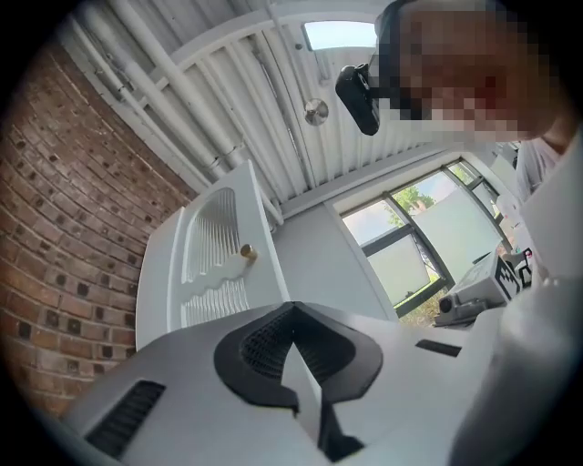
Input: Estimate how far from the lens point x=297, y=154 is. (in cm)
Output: Point x=297, y=154 sits about 142.7 centimeters away.
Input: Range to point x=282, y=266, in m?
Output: 1.595 meters, roughly.
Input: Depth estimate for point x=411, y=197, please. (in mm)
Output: Estimated at 1800 millimeters.
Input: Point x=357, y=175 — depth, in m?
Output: Its depth is about 1.741 meters.
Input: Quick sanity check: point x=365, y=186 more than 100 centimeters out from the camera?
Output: yes
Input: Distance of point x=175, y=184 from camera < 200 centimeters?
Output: yes
